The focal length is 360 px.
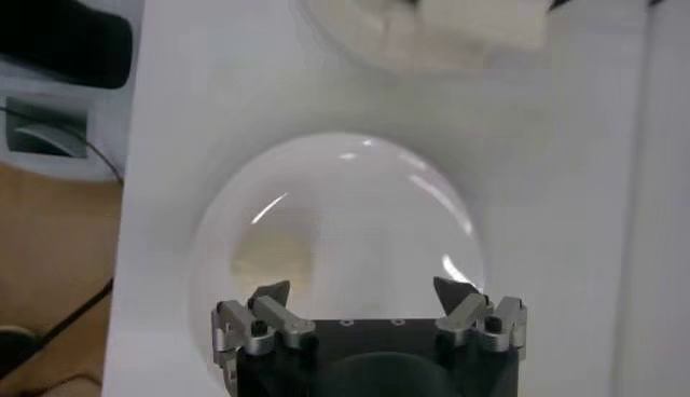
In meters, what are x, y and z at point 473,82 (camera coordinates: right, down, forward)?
(0.146, -0.142, 0.410)

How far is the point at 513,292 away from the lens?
41.7cm

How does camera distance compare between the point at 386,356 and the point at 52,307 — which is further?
the point at 52,307

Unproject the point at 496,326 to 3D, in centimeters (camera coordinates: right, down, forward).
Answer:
(6.4, 5.2, 15.3)

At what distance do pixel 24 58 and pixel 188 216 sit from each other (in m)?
0.621

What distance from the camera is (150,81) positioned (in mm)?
364

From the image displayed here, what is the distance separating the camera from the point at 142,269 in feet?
1.186

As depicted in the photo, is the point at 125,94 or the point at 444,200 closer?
the point at 444,200

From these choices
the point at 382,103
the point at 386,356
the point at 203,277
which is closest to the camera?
the point at 386,356

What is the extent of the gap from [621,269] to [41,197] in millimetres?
1330

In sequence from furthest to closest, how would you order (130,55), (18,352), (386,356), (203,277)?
1. (18,352)
2. (130,55)
3. (203,277)
4. (386,356)

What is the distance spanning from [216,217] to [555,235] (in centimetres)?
38.8

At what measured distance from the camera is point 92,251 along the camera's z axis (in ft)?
3.327

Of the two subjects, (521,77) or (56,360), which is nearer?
(521,77)

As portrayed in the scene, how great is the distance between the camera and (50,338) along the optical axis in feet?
3.316

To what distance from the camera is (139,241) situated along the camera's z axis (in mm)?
361

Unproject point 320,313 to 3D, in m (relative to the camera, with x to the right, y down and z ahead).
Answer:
(-0.029, 0.116, 0.384)

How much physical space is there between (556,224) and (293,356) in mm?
394

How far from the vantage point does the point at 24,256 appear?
991 mm

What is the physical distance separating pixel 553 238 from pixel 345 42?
33.3 cm

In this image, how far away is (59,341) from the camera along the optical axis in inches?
40.10

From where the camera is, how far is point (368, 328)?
157 millimetres

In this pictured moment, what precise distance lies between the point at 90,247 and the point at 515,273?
1.114m
